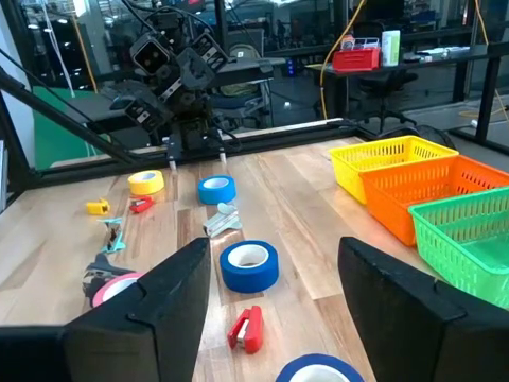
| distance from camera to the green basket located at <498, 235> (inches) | 14.9 |
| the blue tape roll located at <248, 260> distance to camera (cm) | 37.1 |
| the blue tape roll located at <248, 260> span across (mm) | 59 |
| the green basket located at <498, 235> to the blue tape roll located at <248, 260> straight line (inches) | 11.0 |
